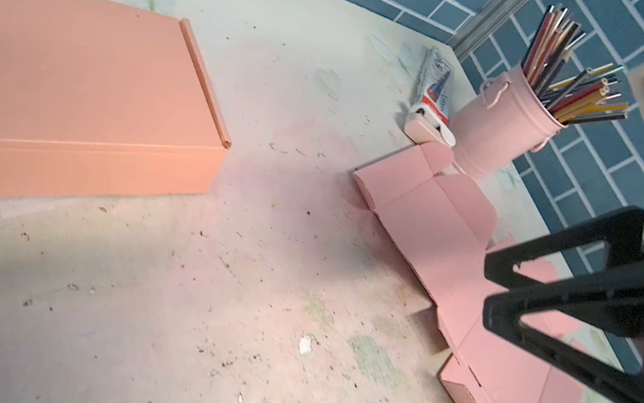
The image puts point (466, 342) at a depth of 0.39 metres.
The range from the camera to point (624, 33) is 0.68 metres.
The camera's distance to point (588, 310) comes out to 0.24 metres.
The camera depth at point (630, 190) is 0.66 metres.
